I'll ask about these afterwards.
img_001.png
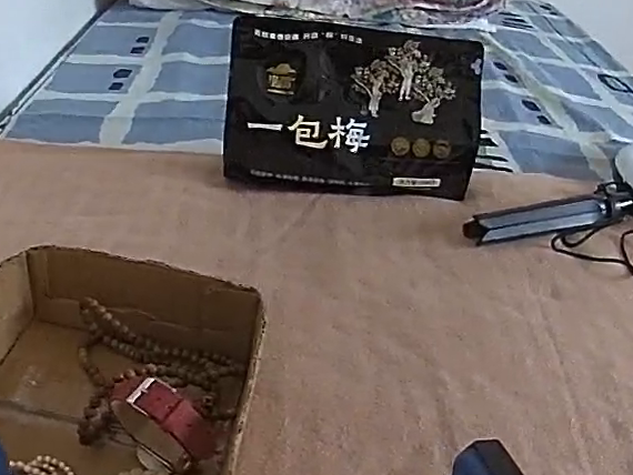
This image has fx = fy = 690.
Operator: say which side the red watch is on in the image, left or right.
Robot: left
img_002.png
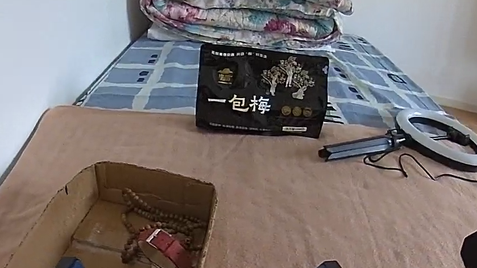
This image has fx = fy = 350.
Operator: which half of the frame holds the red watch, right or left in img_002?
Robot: left
